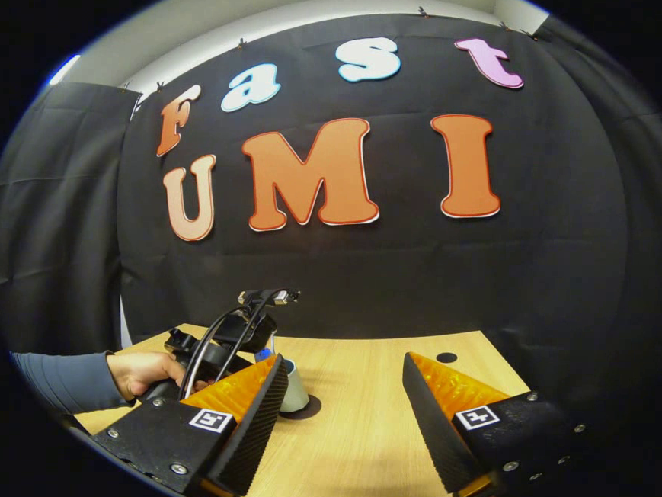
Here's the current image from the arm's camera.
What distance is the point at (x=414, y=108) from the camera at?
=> Around 19.3 inches
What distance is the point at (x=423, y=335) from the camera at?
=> Around 23.8 inches
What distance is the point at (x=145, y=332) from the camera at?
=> Around 28.6 inches
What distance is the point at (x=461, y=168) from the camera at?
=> Around 19.1 inches
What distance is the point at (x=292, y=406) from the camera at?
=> Around 13.5 inches
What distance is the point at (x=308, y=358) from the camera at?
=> Around 22.4 inches
